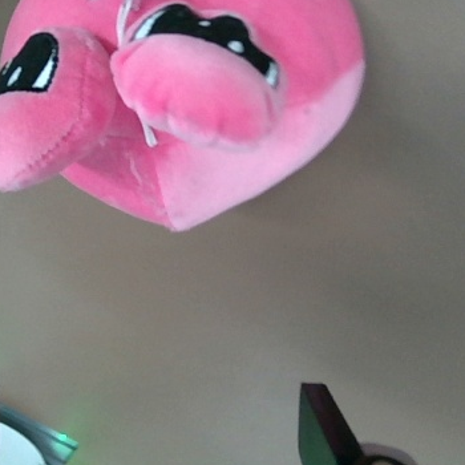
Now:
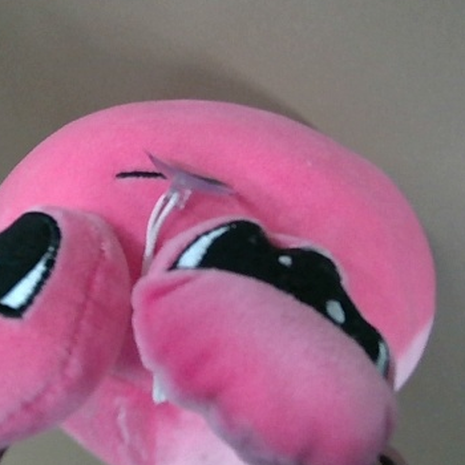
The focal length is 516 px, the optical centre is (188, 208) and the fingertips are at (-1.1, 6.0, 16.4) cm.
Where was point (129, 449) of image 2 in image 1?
[143, 188]
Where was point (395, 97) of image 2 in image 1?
out of view
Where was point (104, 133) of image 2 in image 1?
out of view
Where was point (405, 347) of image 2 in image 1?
[329, 86]
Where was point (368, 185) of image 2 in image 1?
out of view
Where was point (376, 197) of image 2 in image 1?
out of view
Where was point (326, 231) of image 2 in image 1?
[248, 6]
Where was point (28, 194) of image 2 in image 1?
[29, 24]
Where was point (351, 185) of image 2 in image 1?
out of view
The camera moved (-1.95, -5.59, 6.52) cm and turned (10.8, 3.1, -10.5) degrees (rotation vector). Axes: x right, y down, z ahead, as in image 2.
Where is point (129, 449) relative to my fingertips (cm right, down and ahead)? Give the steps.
In image 1: (143, 188)
Lens distortion: small
Corrected for the turn = (143, 188) rotated by (-10.8, -3.1, 10.5) degrees = (110, 275)
Shift in y = 275 − 449 = -174 px
Pixels from centre = 275 − 208 = 67 px
Depth = (focal length × move down − pixels from centre × move ahead) ÷ shift = (516 × (-5.59) − 67 × 6.52) ÷ (-174) = (-2884.44 − 436.84) ÷ (-174) = -3321.28 ÷ (-174) = 19.1 cm
Right of the camera = (x − centre x) × depth ÷ focal length = (129 − 188) × 19.1 ÷ 516 = -2.2 cm
Down from the camera = (y − centre y) × depth ÷ focal length = (449 − 208) × 19.1 ÷ 516 = 8.9 cm
Offset = (right, down, depth) − fingertips = (-2.2, 8.9, 19.1) − (-1.1, 6.0, 16.4) = (-1.1, 2.9, 2.7) cm
If I closed now, would that point be between the fingertips? no
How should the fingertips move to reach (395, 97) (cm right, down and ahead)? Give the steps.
In image 1: out of view, so can't triangulate
Estimated depth ≈ 23.6 cm
Right of the camera = (x − centre x) × depth ÷ focal length = (395 − 188) × 23.6 ÷ 516 = 9.5 cm
Down from the camera = (y − centre y) × depth ÷ focal length = (97 − 208) × 23.6 ÷ 516 = -5.1 cm
Offset = (right, down, depth) − fingertips = (9.5, -5.1, 23.6) − (-1.1, 6.0, 16.4) = (10.6, -11.1, 7.2) cm
If I closed now, would that point be between the fingertips? no
